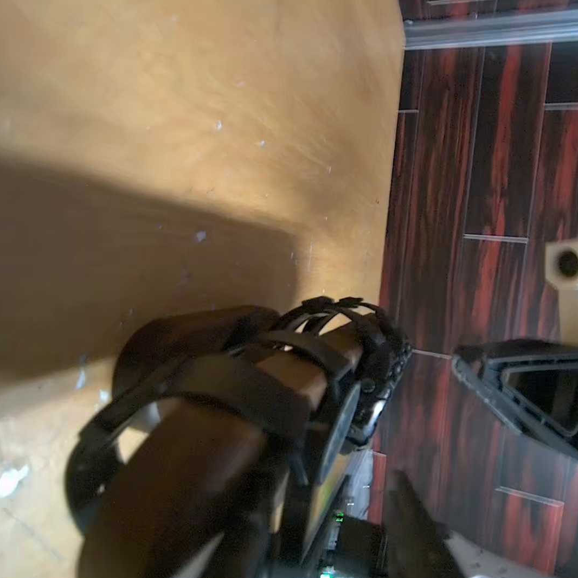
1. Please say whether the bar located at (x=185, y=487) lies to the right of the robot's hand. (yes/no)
No
